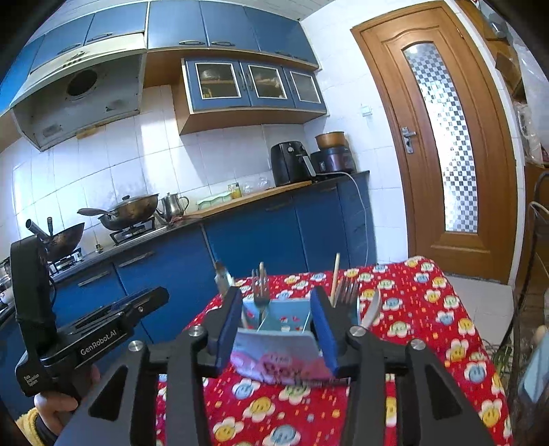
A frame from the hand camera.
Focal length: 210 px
1. Could you figure out which of the spot near (260,237) and the spoon near (372,308) is farther away?
spot near (260,237)
2. How far is the cooker near (333,159) from where the picture was taken, in mm? Leave out the unit.
1360
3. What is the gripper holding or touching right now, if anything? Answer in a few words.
Nothing; its jaws are empty.
4. Along the viewing direction, how far away is the steel kettle near (173,204), in mm? Leave out the unit.
1062
5. Distance from camera to the wooden door near (442,143): does it exceed 500 mm? Yes or no?
yes
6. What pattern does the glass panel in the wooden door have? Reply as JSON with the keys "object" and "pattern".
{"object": "door glass panel", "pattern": "checkered"}
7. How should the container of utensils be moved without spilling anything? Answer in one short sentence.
Grip it firmly by its sides and keep it upright and level so the utensils stay inside.
